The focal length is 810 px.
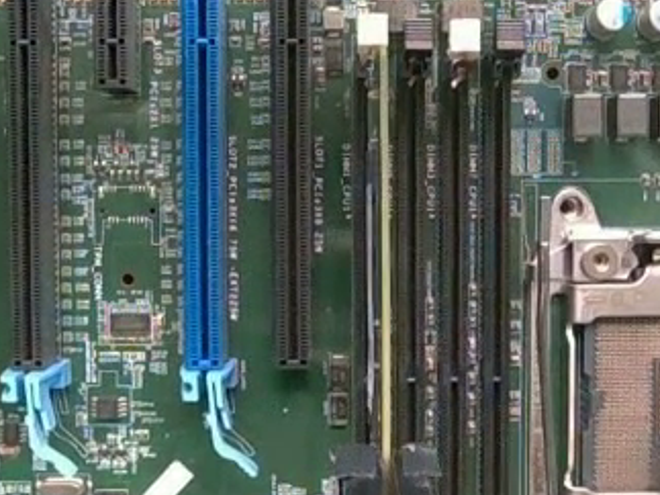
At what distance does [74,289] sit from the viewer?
0.196m

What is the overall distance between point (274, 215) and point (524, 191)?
0.061 meters

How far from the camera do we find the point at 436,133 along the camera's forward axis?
192 millimetres

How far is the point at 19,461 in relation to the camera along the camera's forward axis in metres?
0.198

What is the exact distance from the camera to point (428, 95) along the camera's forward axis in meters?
0.190

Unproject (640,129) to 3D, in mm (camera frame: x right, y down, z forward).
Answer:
(73, -28, 188)

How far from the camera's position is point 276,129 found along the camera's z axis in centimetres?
18.8

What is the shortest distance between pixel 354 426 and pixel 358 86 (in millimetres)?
82

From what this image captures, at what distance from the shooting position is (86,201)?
19.4 cm

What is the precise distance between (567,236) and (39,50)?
0.433 feet

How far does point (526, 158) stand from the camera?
0.194m

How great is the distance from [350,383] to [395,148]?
58 millimetres

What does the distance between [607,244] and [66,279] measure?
13.0 cm

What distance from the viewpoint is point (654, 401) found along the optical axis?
19.6 cm

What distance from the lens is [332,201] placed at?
0.637 feet

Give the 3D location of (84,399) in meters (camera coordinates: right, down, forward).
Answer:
(-0.060, 0.037, 0.197)

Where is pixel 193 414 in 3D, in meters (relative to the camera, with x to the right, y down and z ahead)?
(-0.033, 0.040, 0.198)
